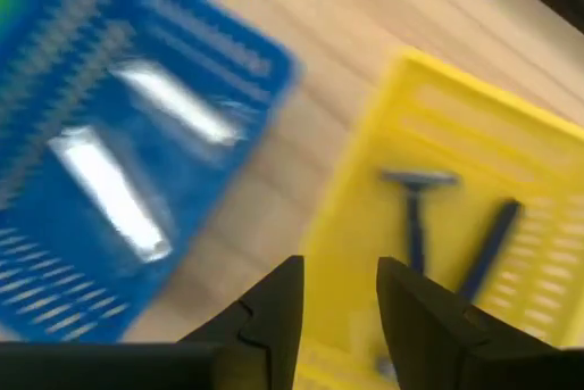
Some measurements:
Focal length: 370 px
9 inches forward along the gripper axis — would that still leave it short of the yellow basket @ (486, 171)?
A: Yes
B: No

B: No

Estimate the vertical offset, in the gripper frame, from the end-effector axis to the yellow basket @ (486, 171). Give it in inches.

0.2 inches up

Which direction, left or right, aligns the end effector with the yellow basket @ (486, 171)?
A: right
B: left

A: right

